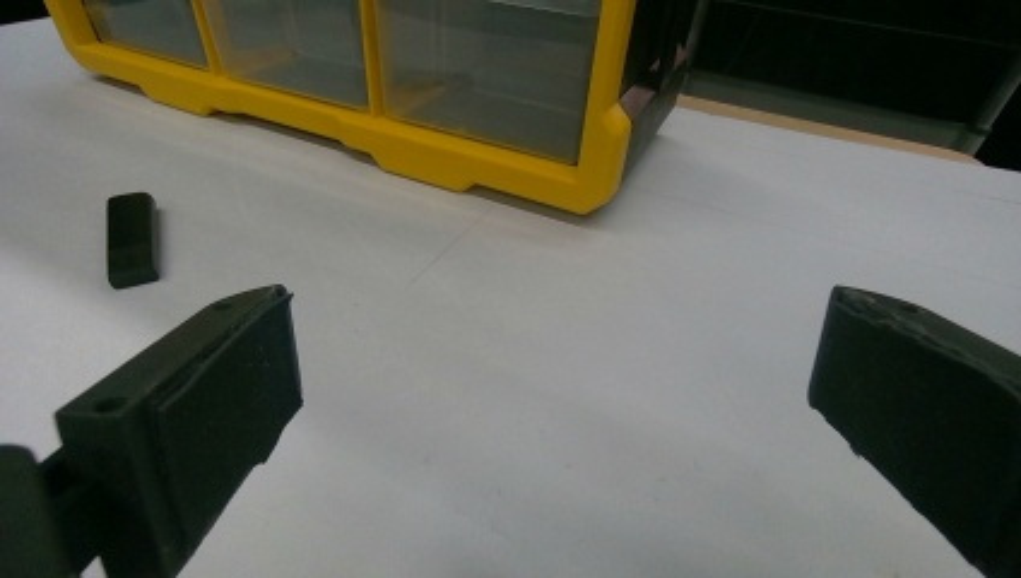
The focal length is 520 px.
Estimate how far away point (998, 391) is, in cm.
6.2
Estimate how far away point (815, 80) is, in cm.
141.3
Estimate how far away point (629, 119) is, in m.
0.23
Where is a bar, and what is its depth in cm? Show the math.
Position in the image: (133, 239)
Edges: (107, 240), (157, 240)
Apparent size = 157 - 107 = 50 px
True size ≈ 2.0 cm
Distance from the camera = focal length * true size / apparent size = 520 * 2.0 / 50 = 20.8 cm
